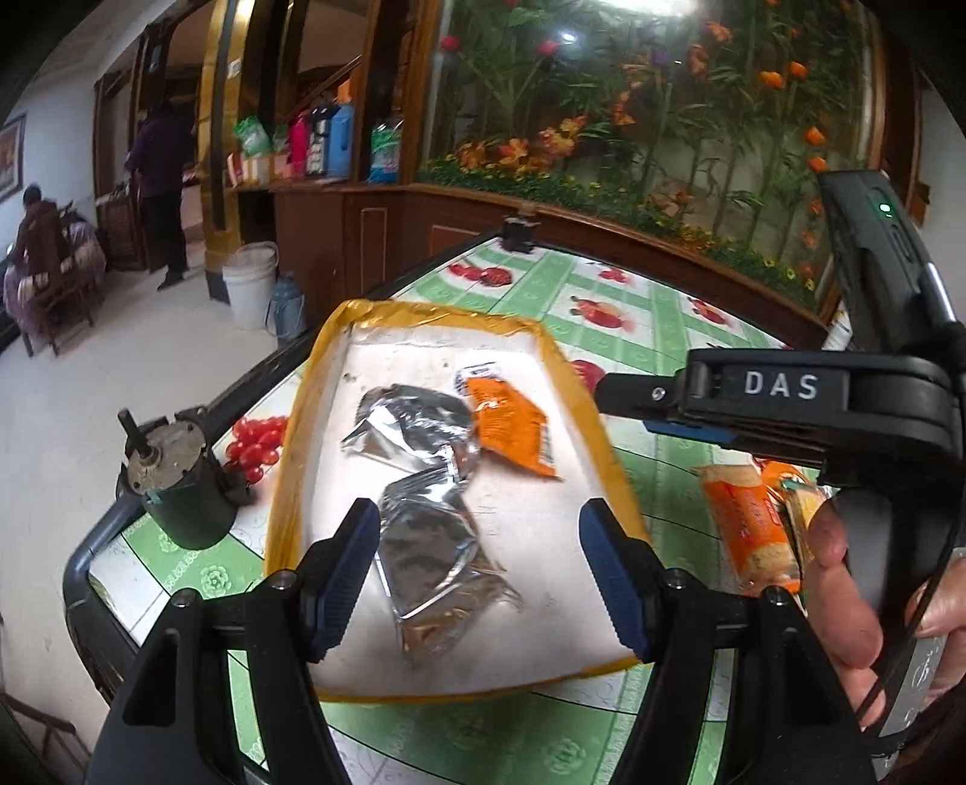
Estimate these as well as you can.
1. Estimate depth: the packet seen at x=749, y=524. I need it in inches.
About 8.1 inches.
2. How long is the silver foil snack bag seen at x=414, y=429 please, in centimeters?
About 8.6 centimeters.
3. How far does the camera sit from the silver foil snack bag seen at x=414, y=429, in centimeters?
About 23.2 centimeters.
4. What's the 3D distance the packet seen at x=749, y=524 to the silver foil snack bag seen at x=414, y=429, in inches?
About 9.8 inches.
